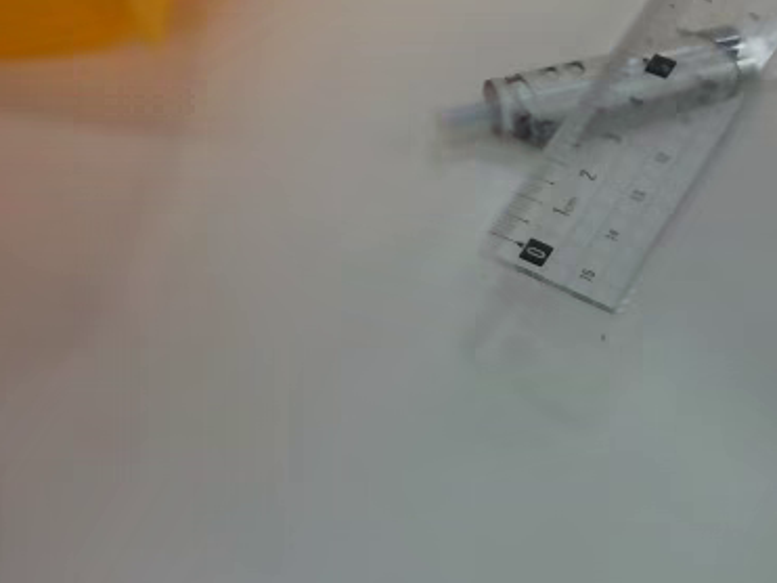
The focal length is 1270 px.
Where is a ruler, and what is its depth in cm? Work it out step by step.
Pixel: (623, 164)
Edges: (608, 67), (722, 137)
Size in the image = √((722 - 608)² + (137 - 67)²) = 134 px
Actual size ≈ 2.7 cm
Depth = focal length × actual size / size in the image = 1270 × 2.7 / 134 = 25.6 cm
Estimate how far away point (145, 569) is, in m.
0.236
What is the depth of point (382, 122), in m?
0.264
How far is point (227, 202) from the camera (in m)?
0.259
